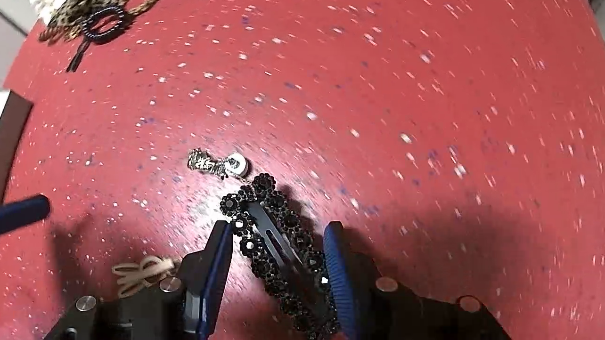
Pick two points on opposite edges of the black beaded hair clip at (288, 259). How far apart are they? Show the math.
Physical span ≈ 2.8 cm
Edges: (259, 278), (313, 244)
Span in the image = √((313 − 259)² + (278 − 244)²) = 64 px
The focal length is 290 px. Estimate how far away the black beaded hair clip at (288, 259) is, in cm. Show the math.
Distance = focal length × physical span ÷ span in the image = 290 × 2.8 ÷ 64 = 12.7 cm
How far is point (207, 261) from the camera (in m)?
0.088
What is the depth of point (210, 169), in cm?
15.9
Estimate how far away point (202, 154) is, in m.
0.163
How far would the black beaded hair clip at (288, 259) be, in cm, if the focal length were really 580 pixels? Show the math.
Distance = focal length × physical span ÷ span in the image = 580 × 2.8 ÷ 64 = 25.4 cm
